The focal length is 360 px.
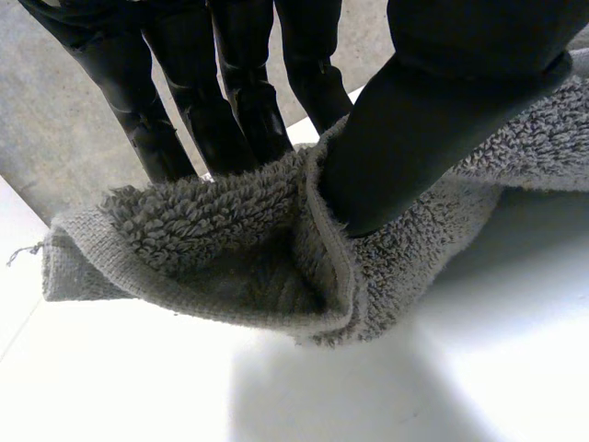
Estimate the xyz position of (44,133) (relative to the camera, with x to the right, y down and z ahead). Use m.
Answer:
(-0.432, -0.157, 0.617)

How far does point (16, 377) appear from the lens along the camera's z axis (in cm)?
37.0

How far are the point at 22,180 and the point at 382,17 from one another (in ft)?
2.431

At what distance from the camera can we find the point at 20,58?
1.884ft

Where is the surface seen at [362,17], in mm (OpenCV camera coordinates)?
(131, -406, 703)

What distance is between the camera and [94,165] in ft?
2.154

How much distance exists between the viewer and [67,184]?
2.148 feet

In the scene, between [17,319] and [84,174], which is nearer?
[17,319]

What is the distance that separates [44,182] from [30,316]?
26.4cm

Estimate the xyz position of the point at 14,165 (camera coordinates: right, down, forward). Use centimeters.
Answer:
(-48.8, -10.2, 62.1)

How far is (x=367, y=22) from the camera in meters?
0.710

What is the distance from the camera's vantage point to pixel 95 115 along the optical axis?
63.1 centimetres

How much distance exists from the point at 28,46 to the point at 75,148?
0.167m

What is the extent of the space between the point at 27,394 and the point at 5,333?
155mm

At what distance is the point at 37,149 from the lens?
0.623 metres

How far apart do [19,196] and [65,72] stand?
23.4 cm

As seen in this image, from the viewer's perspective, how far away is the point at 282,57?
682 mm

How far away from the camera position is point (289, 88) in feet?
2.322

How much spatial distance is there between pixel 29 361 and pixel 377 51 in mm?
762
